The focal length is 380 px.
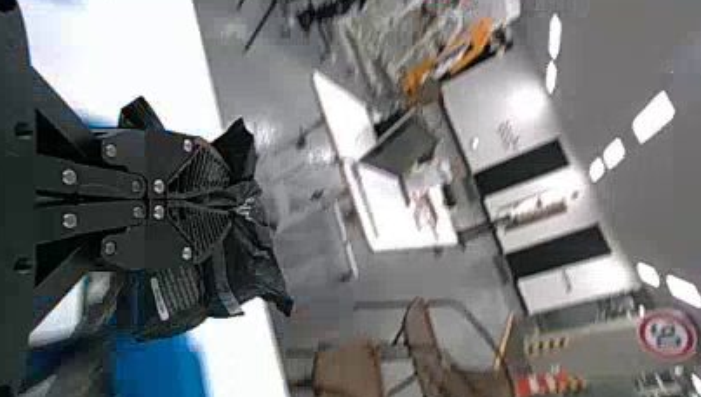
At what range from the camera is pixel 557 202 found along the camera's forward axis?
26.262 feet

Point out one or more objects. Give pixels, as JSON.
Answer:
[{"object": "crumpled black package", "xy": [251, 269]}]

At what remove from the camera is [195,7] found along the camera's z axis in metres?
2.093

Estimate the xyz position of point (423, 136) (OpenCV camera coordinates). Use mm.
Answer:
(245, -208, 1268)

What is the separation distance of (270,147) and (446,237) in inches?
43.57

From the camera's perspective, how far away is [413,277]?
341.1cm

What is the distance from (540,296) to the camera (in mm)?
8316

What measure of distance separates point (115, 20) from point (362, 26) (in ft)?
16.514

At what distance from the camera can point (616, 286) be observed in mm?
7627

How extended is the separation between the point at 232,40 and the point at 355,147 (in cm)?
148.8

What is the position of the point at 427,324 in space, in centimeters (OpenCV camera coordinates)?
(40.2, 66.4, 198.5)

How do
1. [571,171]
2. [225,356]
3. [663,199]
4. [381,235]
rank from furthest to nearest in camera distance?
[571,171]
[663,199]
[381,235]
[225,356]

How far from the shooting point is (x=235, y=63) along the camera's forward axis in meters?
2.224

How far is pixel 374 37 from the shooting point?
5159 mm

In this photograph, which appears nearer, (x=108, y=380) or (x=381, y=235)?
(x=108, y=380)

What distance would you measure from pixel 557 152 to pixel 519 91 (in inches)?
59.46

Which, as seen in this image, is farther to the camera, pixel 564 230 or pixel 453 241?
pixel 564 230

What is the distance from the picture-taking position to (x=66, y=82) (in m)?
0.391
